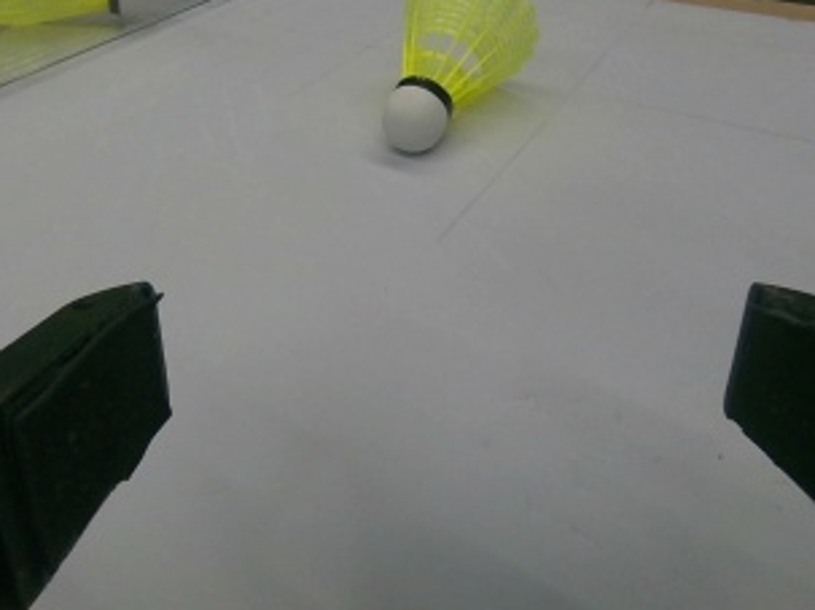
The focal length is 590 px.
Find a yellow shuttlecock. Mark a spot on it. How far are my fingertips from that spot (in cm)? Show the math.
Where the fingertips would meet: at (443, 321), depth ≈ 11.2 cm
Yellow shuttlecock: at (472, 17), depth ≈ 24.2 cm
Forward = object depth − fingertip depth = 24.2 − 11.2 = 13.0 cm
Right of the fingertips ≈ 2.2 cm
Down from the fingertips ≈ -11.9 cm
Distance = √(forward² + right² + down²) = √(13.0² + 2.2² + (-11.9)²) = 17.8 cm
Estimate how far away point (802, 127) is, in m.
0.255
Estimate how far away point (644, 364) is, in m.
0.164
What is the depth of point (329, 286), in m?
0.191
